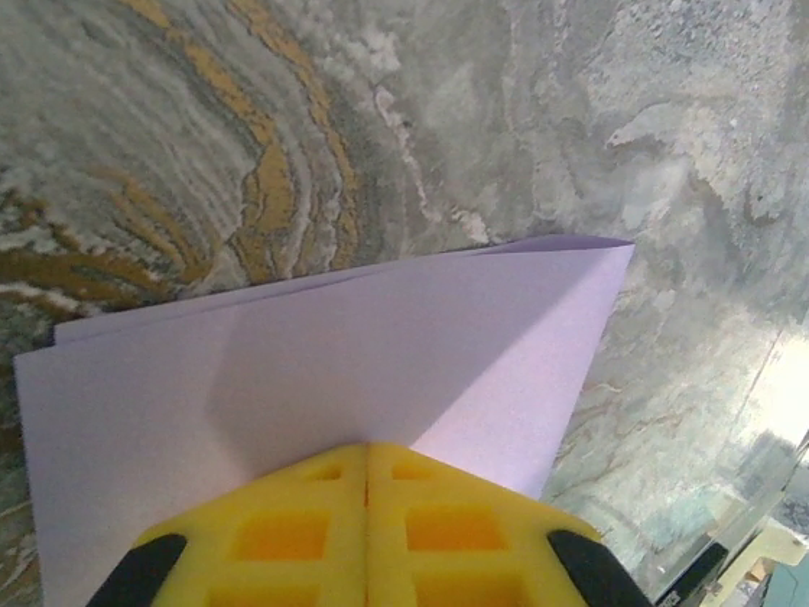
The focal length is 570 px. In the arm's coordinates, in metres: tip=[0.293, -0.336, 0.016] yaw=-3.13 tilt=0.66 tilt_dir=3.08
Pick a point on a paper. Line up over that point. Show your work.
Paper: pixel (454, 354)
Spot straight below the gripper: (358, 471)
Offset right in the picture ≈ 0.019 m
Offset up in the picture ≈ 0.016 m
Picture right, in the arm's axes = (cos(yaw), sin(yaw)) = (cos(-3.13), sin(-3.13)) = (-1.000, -0.012)
Picture up, in the arm's axes = (-sin(yaw), cos(yaw)) = (0.012, -1.000)
Move = offset right × picture right + offset up × picture up = 0.019 × (-1.000, -0.012) + 0.016 × (0.012, -1.000) = (-0.019, -0.016) m
New position = tip + move = (0.293, -0.336) + (-0.019, -0.016) = (0.274, -0.352) m
Length of the move = √((-0.019)² + (-0.016)²) = 0.025 m
Lined up before the move (within 0.02 m)? 0.025 ≥ 0.02, so no
